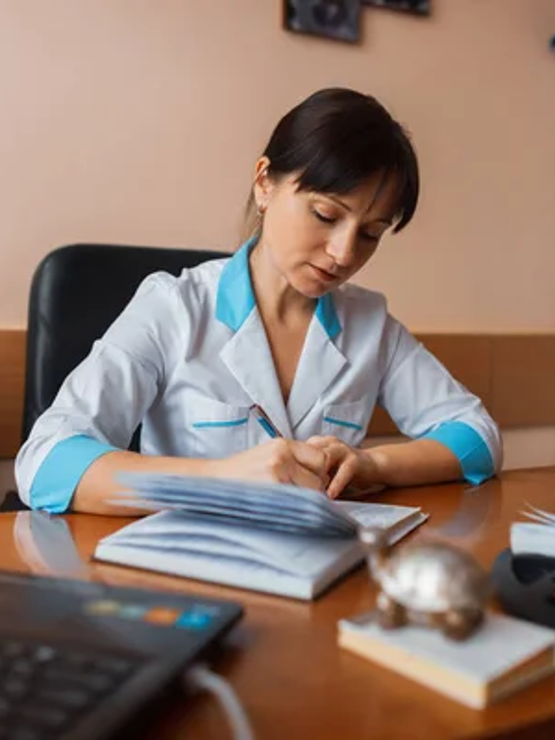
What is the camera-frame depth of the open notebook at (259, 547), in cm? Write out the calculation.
Edges: (96, 545), (416, 528)
Physical size across the line of sight ≈ 24.0 cm
Size in the image = √((416 − 96)² + (545 − 528)²) = 320 px
Focal length ≈ 810 px
Distance from the camera = focal length × physical size ÷ size in the image = 810 × 24.0 ÷ 320 = 60.8 cm
